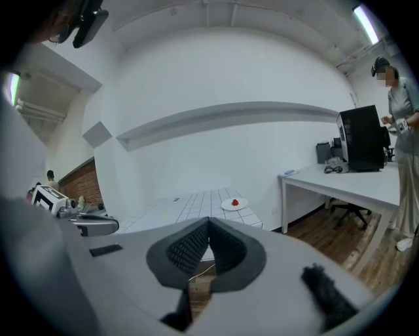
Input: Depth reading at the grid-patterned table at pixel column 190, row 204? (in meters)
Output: 0.661 m
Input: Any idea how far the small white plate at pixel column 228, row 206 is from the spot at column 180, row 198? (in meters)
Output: 0.480 m
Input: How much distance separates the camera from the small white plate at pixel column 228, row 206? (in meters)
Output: 0.533 m
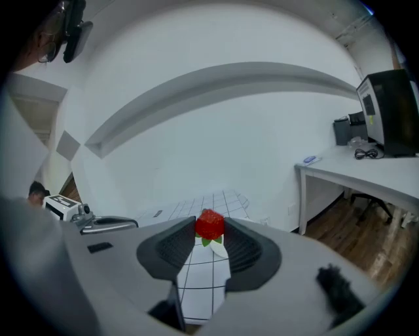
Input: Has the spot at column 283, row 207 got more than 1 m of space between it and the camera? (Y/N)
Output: N
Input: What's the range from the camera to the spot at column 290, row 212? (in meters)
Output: 0.685 m
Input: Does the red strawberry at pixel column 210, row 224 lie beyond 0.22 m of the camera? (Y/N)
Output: N
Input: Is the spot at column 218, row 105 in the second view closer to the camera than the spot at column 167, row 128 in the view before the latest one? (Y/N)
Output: Y
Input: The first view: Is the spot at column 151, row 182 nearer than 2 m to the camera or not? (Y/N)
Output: Y
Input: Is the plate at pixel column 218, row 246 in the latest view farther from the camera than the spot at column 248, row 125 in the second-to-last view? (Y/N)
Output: N
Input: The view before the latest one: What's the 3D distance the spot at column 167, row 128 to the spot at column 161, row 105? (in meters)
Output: 0.228 m
